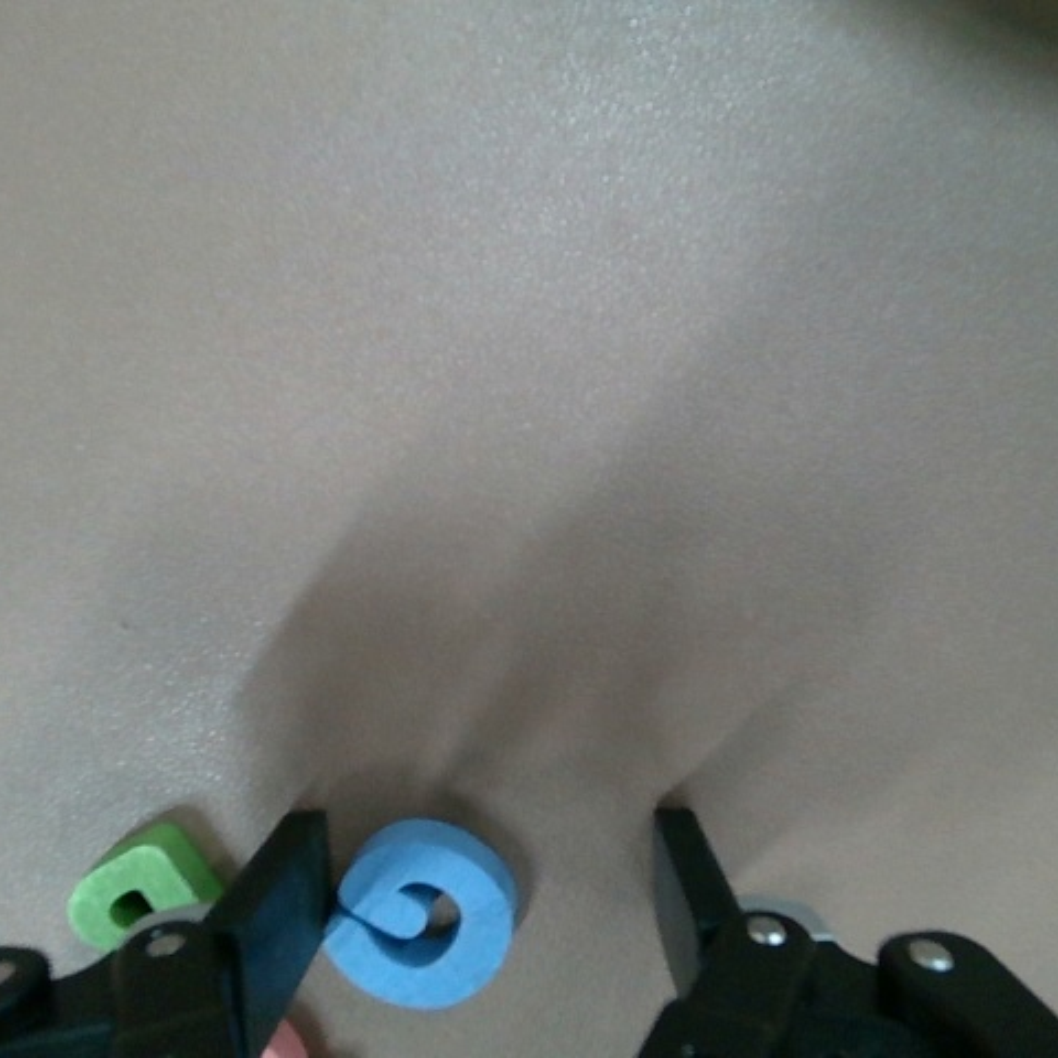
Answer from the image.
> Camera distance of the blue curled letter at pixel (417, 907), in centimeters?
I'd estimate 14.4 centimeters.
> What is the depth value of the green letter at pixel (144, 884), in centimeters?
Maybe 14.4 centimeters.
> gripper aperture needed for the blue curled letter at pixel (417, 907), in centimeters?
3.1 centimeters wide.
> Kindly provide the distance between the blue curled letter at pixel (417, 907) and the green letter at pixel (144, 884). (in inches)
Approximately 1.8 inches.
